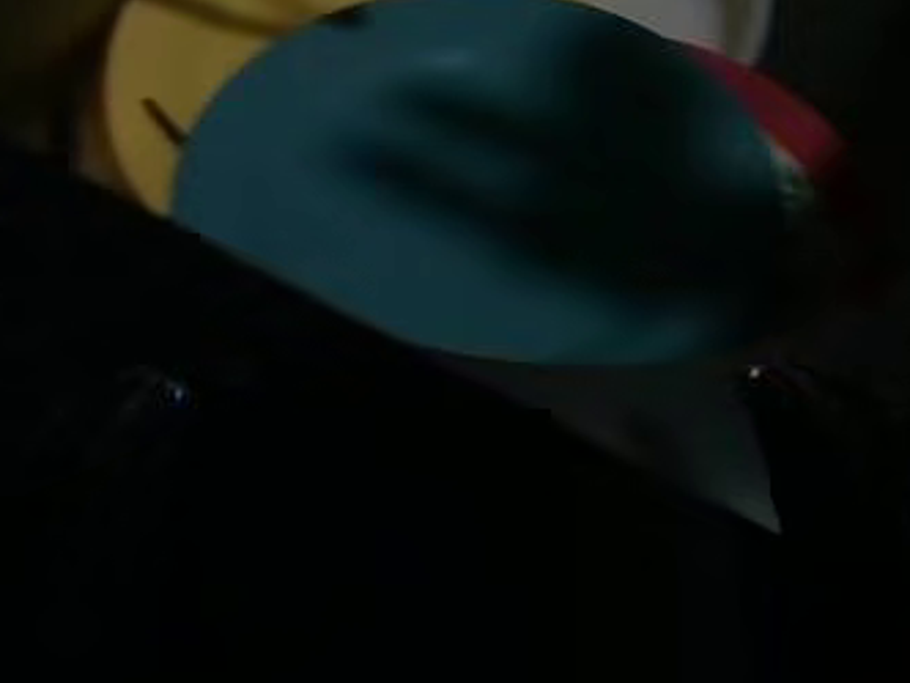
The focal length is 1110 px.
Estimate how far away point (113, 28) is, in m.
0.462
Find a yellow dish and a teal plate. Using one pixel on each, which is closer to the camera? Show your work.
Yellow dish: at (206, 9), depth ~ 46.7 cm
Teal plate: at (505, 176), depth ~ 39.4 cm
Depths: 39.4 < 46.7
Closer: teal plate
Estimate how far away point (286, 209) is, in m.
0.387
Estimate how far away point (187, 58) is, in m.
0.453
